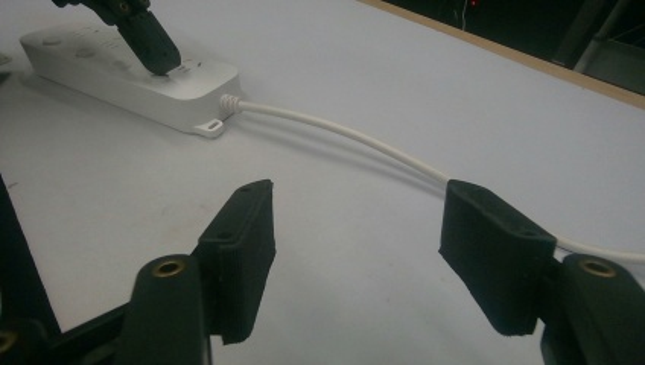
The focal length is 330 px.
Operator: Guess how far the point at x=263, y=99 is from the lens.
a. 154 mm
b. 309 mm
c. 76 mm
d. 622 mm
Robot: b. 309 mm
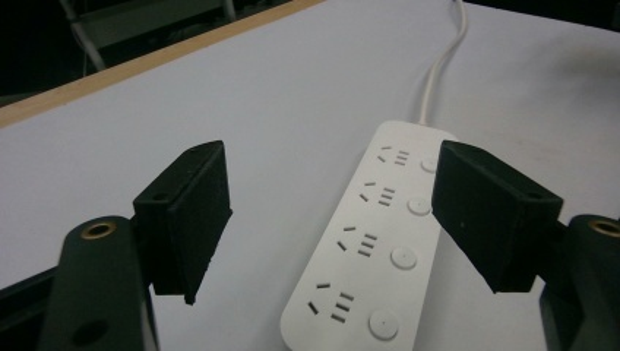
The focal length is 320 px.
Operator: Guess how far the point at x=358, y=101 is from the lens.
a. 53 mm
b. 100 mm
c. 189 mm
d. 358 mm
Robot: d. 358 mm
